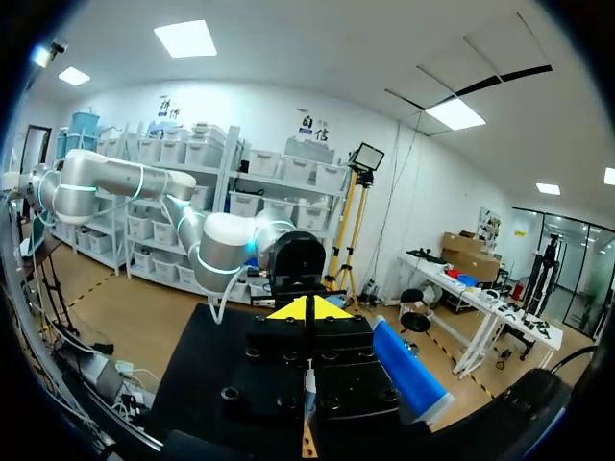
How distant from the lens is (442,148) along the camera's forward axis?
8.840 ft

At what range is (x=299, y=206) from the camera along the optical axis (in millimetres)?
1824

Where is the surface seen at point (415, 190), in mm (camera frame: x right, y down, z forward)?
(1529, -496, 2683)

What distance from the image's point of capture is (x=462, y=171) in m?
2.85

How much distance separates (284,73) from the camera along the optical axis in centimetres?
183.1

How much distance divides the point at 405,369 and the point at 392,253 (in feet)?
8.70

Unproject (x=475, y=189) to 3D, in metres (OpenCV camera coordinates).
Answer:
(3.214, -0.681, 2.988)

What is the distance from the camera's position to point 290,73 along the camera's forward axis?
1.82 m

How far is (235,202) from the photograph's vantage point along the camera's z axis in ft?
5.64

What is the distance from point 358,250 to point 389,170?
1160 millimetres

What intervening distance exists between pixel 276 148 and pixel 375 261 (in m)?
1.97

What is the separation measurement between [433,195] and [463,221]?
39.92 inches

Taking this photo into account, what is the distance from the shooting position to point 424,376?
23.9cm

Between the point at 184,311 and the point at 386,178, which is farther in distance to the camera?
the point at 386,178

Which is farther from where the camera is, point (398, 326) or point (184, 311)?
point (398, 326)

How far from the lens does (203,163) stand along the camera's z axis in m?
1.68

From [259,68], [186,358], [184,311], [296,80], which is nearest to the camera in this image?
[186,358]

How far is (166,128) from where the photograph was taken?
1888 millimetres

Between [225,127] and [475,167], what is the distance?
14.252ft

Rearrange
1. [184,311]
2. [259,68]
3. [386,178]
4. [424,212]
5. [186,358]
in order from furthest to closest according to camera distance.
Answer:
[424,212] → [386,178] → [259,68] → [184,311] → [186,358]

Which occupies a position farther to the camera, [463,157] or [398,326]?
[463,157]

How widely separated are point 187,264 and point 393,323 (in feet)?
8.23

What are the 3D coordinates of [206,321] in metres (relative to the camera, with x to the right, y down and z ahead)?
(-0.405, 0.372, 0.639)
